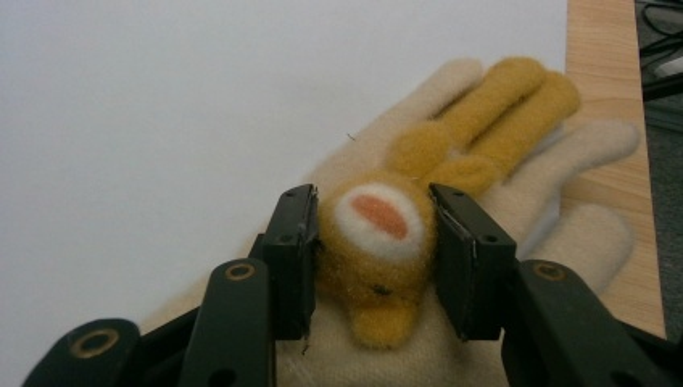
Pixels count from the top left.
Tell me how much more distant pixel x=92, y=104 is than the cream glove at pixel x=516, y=194. Measure in cm. Tell me briefly.
Answer: 4.7 centimetres behind.
Compute the depth of pixel x=508, y=145 in camera coordinates. Measure in cm. Tell me briefly.
Answer: About 11.2 centimetres.
Need depth of pixel x=403, y=199 from the camera. Measure in cm. Tell me briefly.
Answer: About 8.8 centimetres.
Distance from camera to pixel x=110, y=292: does it exceed 7.7 centimetres?
Answer: yes
Depth of pixel x=171, y=289 from the viewer, in cm? Answer in a sentence.
Answer: Its depth is about 11.9 centimetres.
Identify the one closer to the camera: pixel x=182, y=271 or pixel x=79, y=79. Answer in a sentence.
Answer: Pixel x=182, y=271 is closer.
